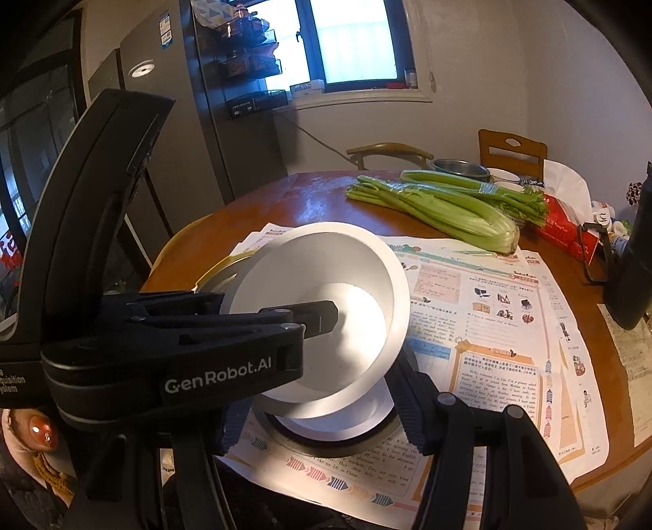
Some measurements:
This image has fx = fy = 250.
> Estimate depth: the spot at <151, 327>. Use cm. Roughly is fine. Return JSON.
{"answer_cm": 7}
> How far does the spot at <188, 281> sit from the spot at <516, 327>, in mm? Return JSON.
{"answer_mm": 520}
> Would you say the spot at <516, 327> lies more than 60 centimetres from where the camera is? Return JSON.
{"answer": false}
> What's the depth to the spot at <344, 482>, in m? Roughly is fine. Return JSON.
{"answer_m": 0.16}
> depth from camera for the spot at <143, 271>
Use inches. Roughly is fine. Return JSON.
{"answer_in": 61}
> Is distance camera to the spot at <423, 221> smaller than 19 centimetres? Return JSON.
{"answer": false}
